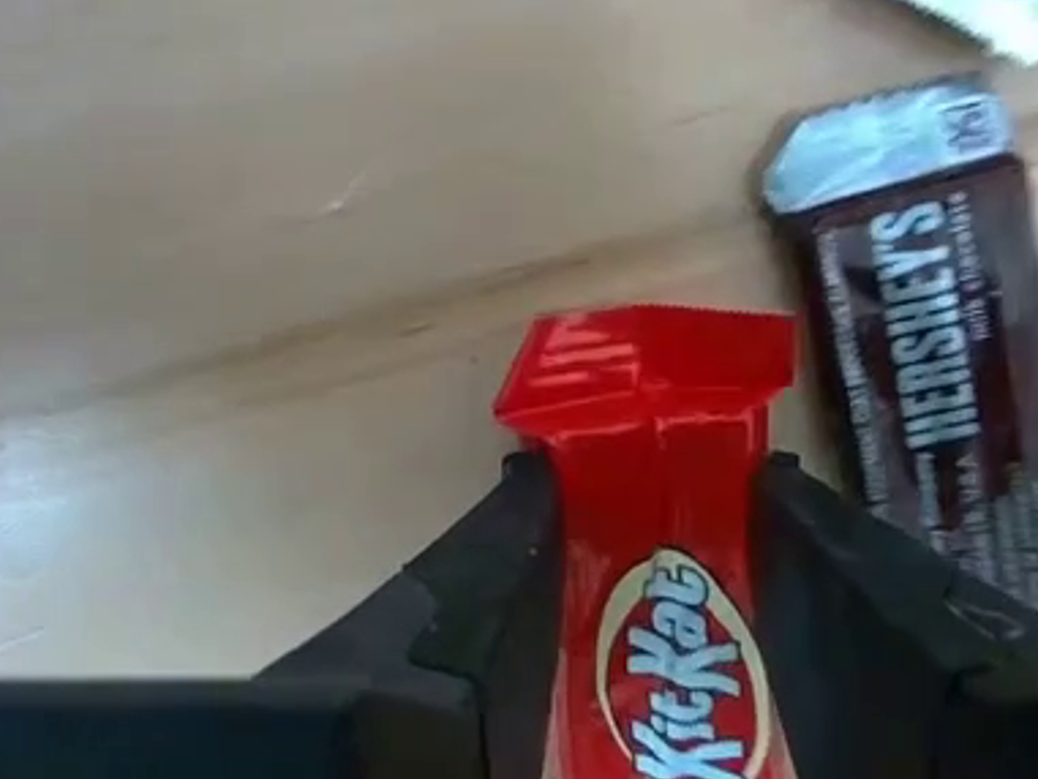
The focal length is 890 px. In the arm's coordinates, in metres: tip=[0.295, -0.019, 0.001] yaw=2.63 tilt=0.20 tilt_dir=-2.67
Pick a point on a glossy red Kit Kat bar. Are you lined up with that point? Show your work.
Glossy red Kit Kat bar: at (655, 554)
Going straight down, the gripper lands at: (656, 494)
Error right in the picture ≈ -0.003 m
Error up in the picture ≈ -0.002 m
Picture right, in the arm's axes = (cos(yaw), sin(yaw)) = (cos(2.63), sin(2.63)) = (-0.872, 0.490)
Picture up, in the arm's axes = (-sin(yaw), cos(yaw)) = (-0.490, -0.872)
Move = error right · picture right + error up · picture up = -0.003 · (-0.872, 0.490) + (-0.002) · (-0.490, -0.872) = (0.004, 0.000) m
Target = tip + move = (0.295, -0.019) + (0.004, 0.000) = (0.299, -0.019) m
Distance to move = √(0.004² + 0.000²) = 0.004 m
Lined up (within 0.02 m)? 0.004 < 0.02, so yes
